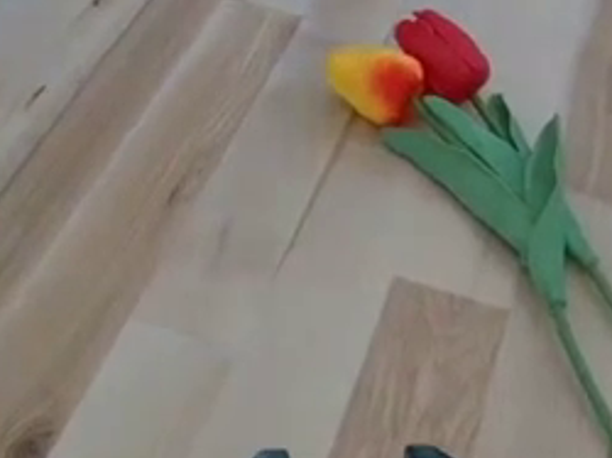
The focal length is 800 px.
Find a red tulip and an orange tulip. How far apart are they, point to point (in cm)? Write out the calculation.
Red tulip: pixel (432, 35), depth ≈ 34.9 cm
Orange tulip: pixel (378, 77), depth ≈ 34.2 cm
Difference in the image plane ≈ 3.2 cm
Depth difference = 34.9 - 34.2 = 0.7 cm
Straight-line distance = √(difference in the image plane² + depth difference²) = √(3.2² + 0.7²) = 3.3 cm
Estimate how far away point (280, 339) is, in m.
0.294
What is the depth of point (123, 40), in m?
0.385
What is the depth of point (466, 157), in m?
0.333
